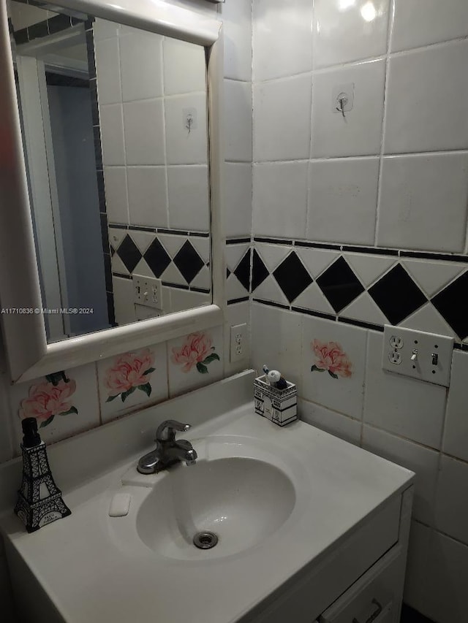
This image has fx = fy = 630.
From where the picture was taken, the floral tile at (x=333, y=365) is about 1.5 meters away.
The white sink basin at (x=215, y=507) appears at a camera distance of 1.4 meters.
distance from the white sink basin at (x=215, y=507) to the black eiffel tower soap dispenser at (x=38, y=483) is roughly 0.4 meters
